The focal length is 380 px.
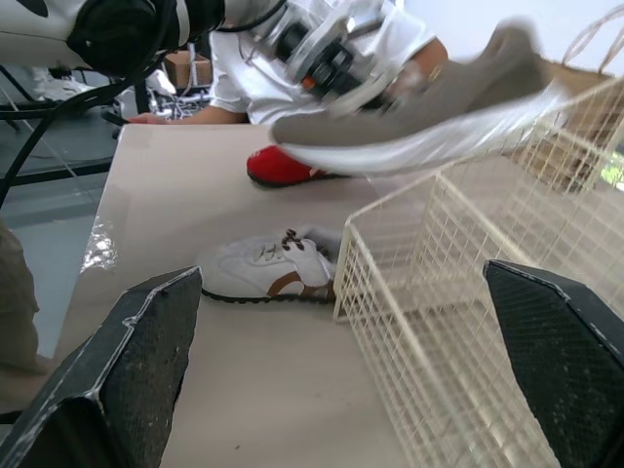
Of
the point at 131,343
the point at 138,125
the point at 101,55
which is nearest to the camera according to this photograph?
the point at 131,343

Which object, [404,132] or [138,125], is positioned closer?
[404,132]

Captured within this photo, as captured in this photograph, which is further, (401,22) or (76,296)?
(401,22)

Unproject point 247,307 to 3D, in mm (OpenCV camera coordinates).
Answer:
(-56, 63, 335)

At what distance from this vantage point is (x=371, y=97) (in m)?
0.34

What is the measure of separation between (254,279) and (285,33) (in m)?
0.23

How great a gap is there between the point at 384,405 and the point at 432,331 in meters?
0.08

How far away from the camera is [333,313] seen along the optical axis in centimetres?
33.4

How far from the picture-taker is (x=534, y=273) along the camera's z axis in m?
0.08

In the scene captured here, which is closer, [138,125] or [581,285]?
[581,285]

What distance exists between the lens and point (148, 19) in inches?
10.36

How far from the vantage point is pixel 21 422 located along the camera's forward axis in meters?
0.05

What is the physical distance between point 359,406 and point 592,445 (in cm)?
22.4

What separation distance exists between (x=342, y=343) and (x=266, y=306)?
0.245 feet

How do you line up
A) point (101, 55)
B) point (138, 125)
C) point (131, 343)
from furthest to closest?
point (138, 125), point (101, 55), point (131, 343)

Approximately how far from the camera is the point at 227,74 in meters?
0.89

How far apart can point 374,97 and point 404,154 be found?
0.240 feet

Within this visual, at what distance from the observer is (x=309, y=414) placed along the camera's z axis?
0.26m

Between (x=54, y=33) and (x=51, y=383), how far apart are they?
0.926ft

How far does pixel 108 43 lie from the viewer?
263 mm

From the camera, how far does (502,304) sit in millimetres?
94

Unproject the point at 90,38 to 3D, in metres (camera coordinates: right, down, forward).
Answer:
(-0.151, -0.135, 0.258)

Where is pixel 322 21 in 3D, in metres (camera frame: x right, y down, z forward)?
(0.011, -0.203, 0.358)
